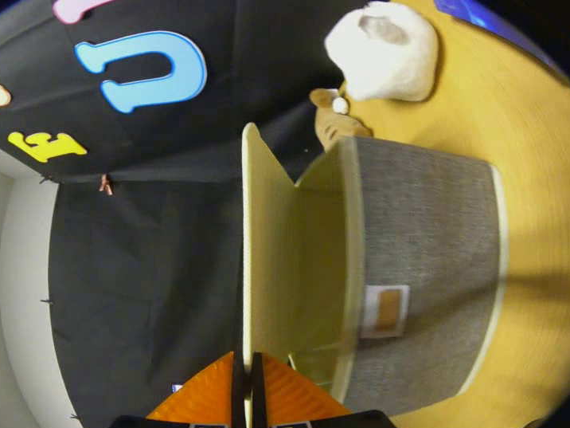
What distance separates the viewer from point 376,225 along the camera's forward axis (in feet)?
0.544

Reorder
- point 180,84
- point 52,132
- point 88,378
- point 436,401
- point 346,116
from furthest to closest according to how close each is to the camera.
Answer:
point 88,378 → point 52,132 → point 180,84 → point 346,116 → point 436,401

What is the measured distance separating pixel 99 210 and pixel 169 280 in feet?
1.817

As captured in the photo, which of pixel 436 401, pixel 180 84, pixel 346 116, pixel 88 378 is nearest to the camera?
pixel 436 401

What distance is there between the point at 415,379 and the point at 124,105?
0.920 metres

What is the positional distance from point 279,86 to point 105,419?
1.908 m

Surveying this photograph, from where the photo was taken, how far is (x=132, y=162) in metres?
1.015

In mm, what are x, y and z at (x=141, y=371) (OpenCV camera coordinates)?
(-642, 818, 850)

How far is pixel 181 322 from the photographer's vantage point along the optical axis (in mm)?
951

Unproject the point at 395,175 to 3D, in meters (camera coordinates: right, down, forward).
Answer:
(0.078, -0.033, 0.172)

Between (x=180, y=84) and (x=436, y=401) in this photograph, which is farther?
(x=180, y=84)

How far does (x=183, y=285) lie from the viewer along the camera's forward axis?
0.997 metres

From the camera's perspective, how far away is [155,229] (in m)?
1.054

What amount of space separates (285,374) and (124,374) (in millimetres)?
1294

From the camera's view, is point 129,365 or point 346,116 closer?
point 346,116

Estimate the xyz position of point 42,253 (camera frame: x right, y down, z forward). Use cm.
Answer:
(-125.1, 18.8, 91.0)

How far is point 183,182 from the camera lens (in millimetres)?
1126

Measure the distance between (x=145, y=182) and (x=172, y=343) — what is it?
0.866m

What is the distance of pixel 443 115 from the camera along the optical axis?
26.9cm

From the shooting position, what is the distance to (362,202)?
168mm

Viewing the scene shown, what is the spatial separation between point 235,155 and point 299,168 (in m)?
0.264

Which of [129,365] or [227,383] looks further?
[129,365]

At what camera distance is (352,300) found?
0.518 feet
